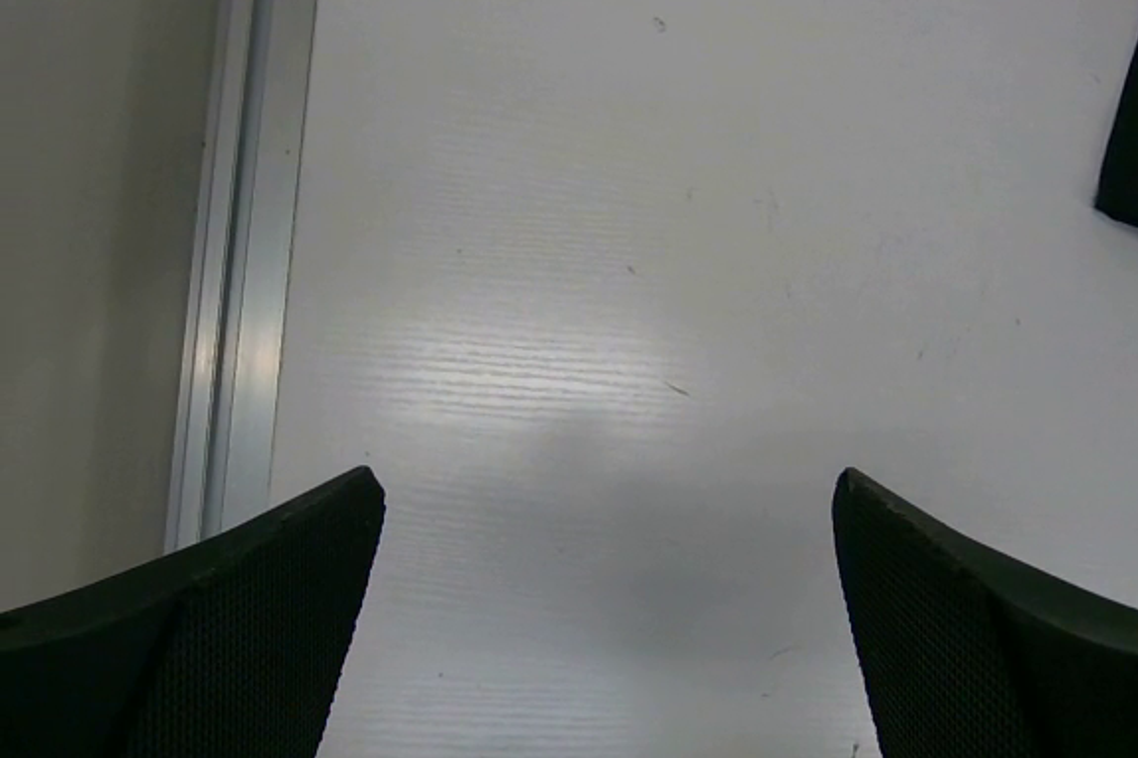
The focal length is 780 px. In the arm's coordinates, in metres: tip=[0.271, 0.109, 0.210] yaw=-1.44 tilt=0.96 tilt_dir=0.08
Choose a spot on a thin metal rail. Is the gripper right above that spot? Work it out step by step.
Thin metal rail: at (248, 208)
Going straight down, the gripper lands at: (590, 466)
Offset right in the image ≈ -0.154 m
Offset up in the image ≈ 0.113 m
Image right, in the arm's axes = (cos(yaw), sin(yaw)) = (cos(-1.44), sin(-1.44)) = (0.130, -0.991)
Image up, in the arm's axes = (-sin(yaw), cos(yaw)) = (0.991, 0.130)
Move = offset right × image right + offset up × image up = -0.154 × (0.130, -0.991) + 0.113 × (0.991, 0.130) = (0.092, 0.167) m
Goal = tip + move = (0.271, 0.109) + (0.092, 0.167) = (0.363, 0.276) m
Distance to move = √(0.092² + 0.167²) = 0.191 m
Lined up (within 0.02 m)? 0.191 ≥ 0.02, so no
